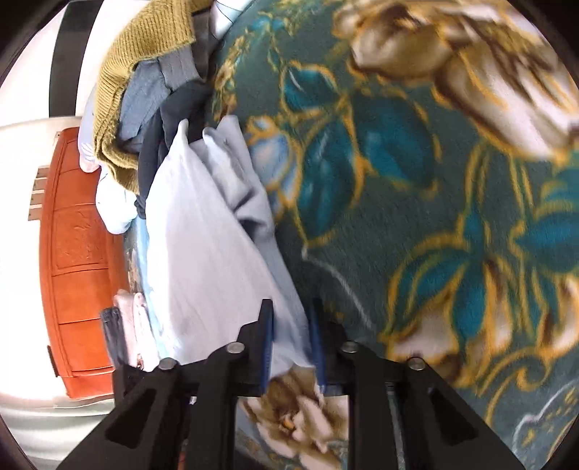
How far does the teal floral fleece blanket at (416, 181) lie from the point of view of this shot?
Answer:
8.6 cm
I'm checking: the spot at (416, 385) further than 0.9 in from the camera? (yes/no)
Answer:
Yes
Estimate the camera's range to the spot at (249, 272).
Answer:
13.3 cm
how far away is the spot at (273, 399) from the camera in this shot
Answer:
16.1 cm
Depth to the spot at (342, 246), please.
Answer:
11.8 cm
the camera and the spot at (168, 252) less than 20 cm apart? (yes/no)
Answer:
Yes
